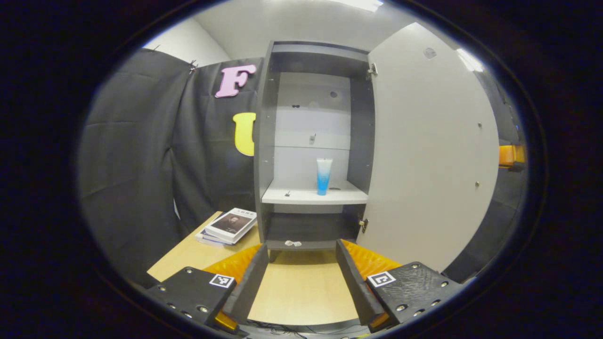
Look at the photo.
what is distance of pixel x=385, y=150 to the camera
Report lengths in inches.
Approximately 13.6 inches.
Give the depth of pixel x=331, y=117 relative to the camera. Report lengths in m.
Approximately 0.633 metres.
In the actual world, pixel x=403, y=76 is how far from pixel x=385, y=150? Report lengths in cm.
Approximately 22.6 centimetres.
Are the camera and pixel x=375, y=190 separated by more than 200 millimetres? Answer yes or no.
Yes.
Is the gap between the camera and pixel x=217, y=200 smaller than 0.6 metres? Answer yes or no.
No.
